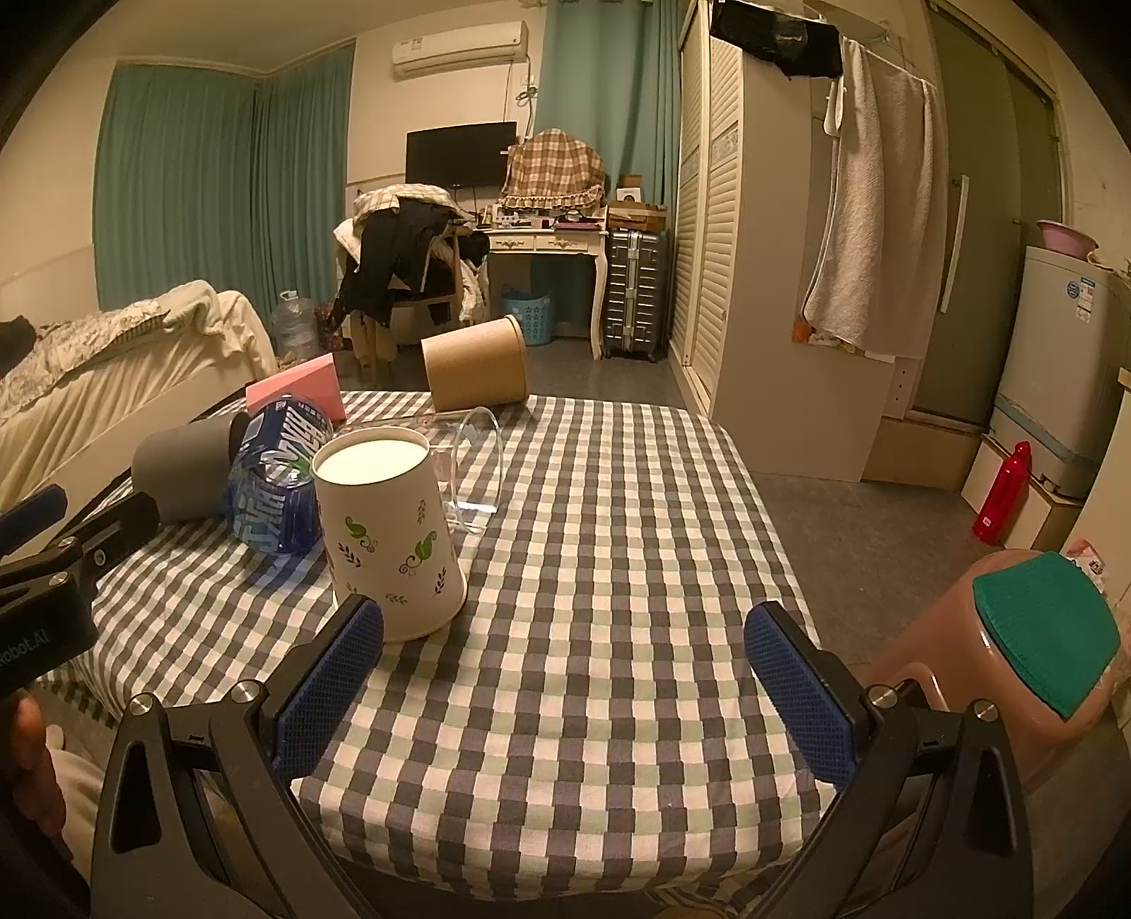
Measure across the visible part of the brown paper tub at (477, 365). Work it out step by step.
True size ≈ 8.7 cm
Opposite edges: (428, 376), (525, 356)
Size in the image = √((525 - 428)² + (376 - 356)²) = 99 px
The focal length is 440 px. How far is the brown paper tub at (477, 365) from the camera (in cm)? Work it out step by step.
Depth = focal length · true size / size in the image = 440 · 8.7 / 99 = 38.7 cm
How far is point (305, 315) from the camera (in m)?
2.248
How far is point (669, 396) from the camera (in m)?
1.870
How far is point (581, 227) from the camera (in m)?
1.973
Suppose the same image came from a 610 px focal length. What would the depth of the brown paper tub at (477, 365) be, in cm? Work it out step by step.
Depth = focal length · true size / size in the image = 610 · 8.7 / 99 = 53.6 cm
